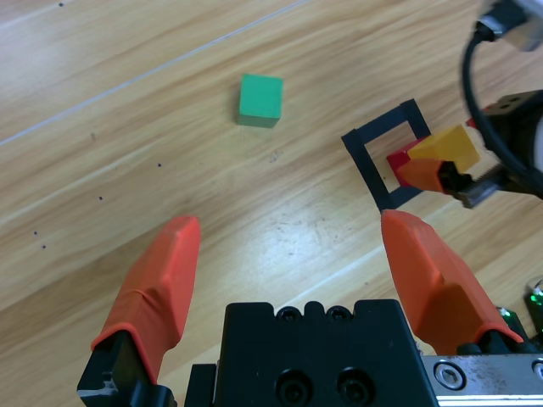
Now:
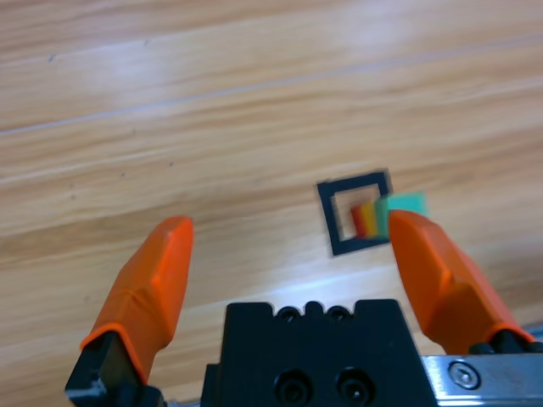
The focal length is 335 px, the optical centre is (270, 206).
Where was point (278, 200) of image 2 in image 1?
[304, 171]
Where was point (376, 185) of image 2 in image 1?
[406, 123]
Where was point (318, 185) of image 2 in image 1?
[343, 138]
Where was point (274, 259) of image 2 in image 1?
[320, 241]
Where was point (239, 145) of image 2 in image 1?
[236, 117]
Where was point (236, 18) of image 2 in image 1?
out of view
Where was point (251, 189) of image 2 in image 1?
[268, 168]
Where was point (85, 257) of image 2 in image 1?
[92, 315]
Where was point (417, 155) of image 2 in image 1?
[441, 73]
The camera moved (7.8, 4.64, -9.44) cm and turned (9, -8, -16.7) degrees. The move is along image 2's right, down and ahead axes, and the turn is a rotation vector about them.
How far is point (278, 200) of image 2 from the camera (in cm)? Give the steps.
In image 1: (304, 171)
Lens distortion: small
Corrected for the turn = (304, 171) rotated by (-9, 8, 16.7) degrees = (353, 241)
Disparity in x = 353 − 278 = 75 px
Pixels from centre = 353 − 270 = 83 px
Depth = (focal length × move right − pixels from centre × move ahead) ÷ disparity = (335 × 7.8 − 83 × (-9.44)) ÷ 75 = (2613 − (-783.52)) ÷ 75 = 3396.52 ÷ 75 = 45.3 cm
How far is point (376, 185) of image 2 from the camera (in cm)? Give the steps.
In image 1: (406, 123)
Lens distortion: small
Corrected for the turn = (406, 123) rotated by (-9, 8, 16.7) degrees = (473, 224)
Disparity in x = 473 − 376 = 97 px
Pixels from centre = 473 − 270 = 203 px
Depth = (focal length × move right − pixels from centre × move ahead) ÷ disparity = (335 × 7.8 − 203 × (-9.44)) ÷ 97 = (2613 − (-1916.32)) ÷ 97 = 4529.32 ÷ 97 = 46.7 cm
